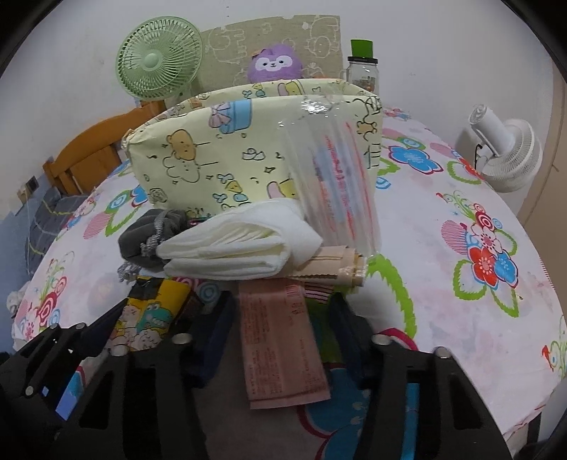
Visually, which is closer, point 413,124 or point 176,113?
point 176,113

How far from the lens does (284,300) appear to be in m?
0.121

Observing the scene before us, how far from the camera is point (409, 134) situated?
0.313 m

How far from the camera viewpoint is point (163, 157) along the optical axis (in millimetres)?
136

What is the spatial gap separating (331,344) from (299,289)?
37 millimetres

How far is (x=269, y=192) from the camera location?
16.0 centimetres

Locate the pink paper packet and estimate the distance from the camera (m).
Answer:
(284, 347), 0.101 m

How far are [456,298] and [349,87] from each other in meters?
0.199

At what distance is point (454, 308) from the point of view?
10.7 cm

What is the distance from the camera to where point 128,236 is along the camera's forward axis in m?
0.132

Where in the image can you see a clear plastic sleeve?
(333,184)

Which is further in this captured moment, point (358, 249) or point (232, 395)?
point (358, 249)

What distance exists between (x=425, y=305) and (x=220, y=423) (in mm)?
139

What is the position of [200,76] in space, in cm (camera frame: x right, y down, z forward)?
(-24.2, -49.7, 48.0)

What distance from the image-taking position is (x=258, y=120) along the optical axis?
118 millimetres

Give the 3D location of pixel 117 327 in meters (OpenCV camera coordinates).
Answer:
(-0.103, 0.054, 0.101)

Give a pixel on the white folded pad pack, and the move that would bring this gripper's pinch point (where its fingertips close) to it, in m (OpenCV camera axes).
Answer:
(241, 244), offset (-0.017, -0.036, -0.044)

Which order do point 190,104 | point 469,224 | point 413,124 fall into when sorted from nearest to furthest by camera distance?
point 469,224
point 190,104
point 413,124

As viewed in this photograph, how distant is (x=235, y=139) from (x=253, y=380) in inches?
5.51

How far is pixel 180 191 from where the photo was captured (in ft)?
0.527

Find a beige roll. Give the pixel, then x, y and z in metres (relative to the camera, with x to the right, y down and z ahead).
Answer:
[337, 265], at (0.027, 0.012, 0.105)
